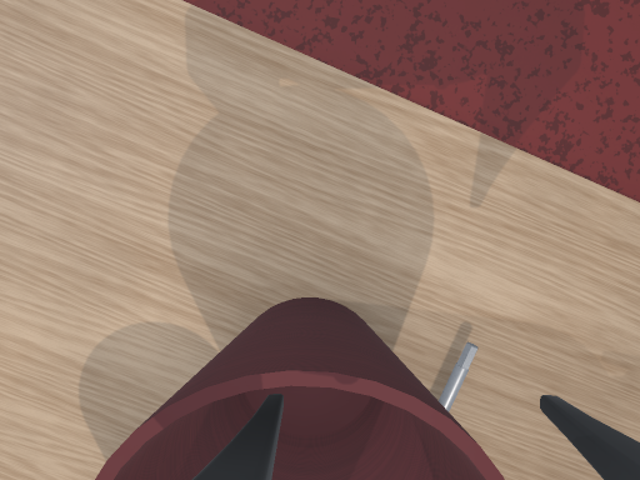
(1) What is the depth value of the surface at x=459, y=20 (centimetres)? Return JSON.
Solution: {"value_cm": 16.0}
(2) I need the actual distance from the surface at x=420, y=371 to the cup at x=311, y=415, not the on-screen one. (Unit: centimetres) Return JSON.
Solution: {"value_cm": 5.1}
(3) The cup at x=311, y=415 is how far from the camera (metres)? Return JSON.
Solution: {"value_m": 0.175}
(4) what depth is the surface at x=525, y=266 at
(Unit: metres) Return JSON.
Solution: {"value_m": 0.172}
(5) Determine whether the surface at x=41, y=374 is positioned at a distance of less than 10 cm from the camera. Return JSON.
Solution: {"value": false}
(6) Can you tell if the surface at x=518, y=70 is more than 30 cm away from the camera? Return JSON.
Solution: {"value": false}
